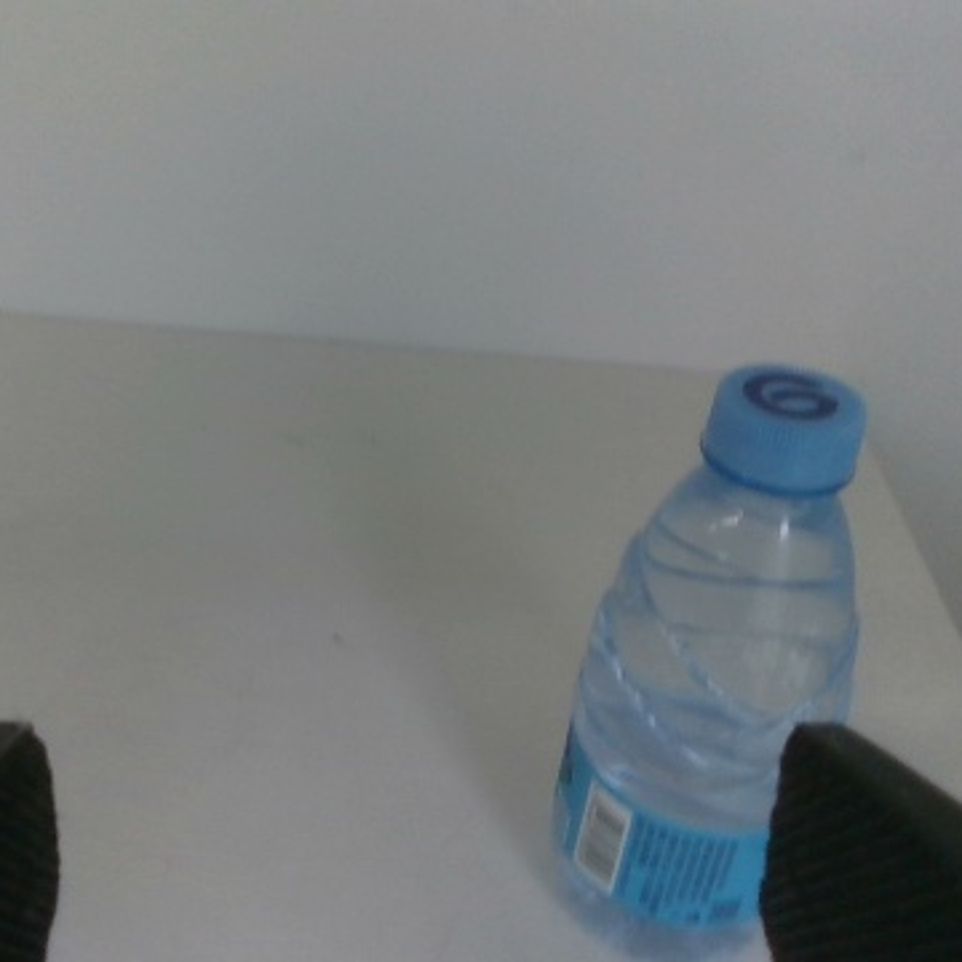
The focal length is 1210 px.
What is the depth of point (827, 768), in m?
0.105
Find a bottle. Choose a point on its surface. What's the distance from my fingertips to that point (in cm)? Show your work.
Where the fingertips would meet: at (422, 801), depth ≈ 11.9 cm
Bottle: at (725, 626), depth ≈ 27.2 cm
Forward = object depth − fingertip depth = 27.2 − 11.9 = 15.3 cm
Right of the fingertips ≈ 7.7 cm
Down from the fingertips ≈ 0.2 cm
Total distance = √(forward² + right² + down²) = √(15.3² + 7.7² + 0.2²) = 17.1 cm
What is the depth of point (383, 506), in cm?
49.9
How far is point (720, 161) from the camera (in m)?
0.547
